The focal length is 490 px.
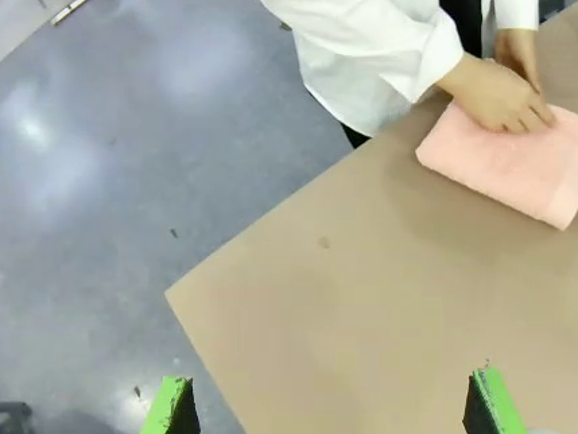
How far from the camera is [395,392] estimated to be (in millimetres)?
628

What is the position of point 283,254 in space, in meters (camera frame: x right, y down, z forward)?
(-0.009, 0.057, 0.755)

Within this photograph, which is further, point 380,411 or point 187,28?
point 187,28

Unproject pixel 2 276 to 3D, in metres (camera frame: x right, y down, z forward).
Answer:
(-1.376, 0.261, 2.049)

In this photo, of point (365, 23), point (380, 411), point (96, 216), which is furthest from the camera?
point (96, 216)

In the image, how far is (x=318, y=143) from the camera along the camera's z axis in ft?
6.176

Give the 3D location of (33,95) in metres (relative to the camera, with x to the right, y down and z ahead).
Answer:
(-1.500, -0.722, 2.536)

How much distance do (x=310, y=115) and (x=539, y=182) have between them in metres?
1.388

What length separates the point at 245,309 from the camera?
0.733m

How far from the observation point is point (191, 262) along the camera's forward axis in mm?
1812

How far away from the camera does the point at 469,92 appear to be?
0.624m

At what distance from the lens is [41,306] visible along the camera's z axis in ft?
6.310

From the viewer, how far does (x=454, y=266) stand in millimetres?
679

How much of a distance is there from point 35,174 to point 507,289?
2.287 meters

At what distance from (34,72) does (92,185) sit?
3.714ft

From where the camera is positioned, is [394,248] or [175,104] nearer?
[394,248]

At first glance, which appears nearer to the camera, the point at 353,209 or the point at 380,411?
the point at 380,411

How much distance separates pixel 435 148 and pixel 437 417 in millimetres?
388

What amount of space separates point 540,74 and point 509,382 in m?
0.542

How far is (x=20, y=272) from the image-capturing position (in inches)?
79.80

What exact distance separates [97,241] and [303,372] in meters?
1.548

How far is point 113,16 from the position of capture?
8.621 ft

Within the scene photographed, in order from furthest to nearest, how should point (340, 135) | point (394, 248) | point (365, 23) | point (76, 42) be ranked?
point (76, 42) → point (340, 135) → point (394, 248) → point (365, 23)
